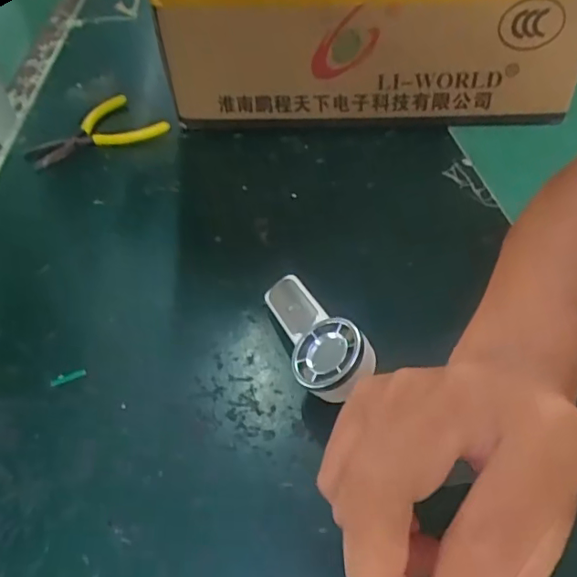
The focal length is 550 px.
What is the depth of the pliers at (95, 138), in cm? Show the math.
Edge pixels: (25, 158), (165, 120)
Real size parallel to the image plane ≈ 13.8 cm
Size in pixels = √((165 - 25)² + (158 - 120)²) = 145 px
Depth = focal length · real size / size in pixels = 550 · 13.8 / 145 = 52.3 cm
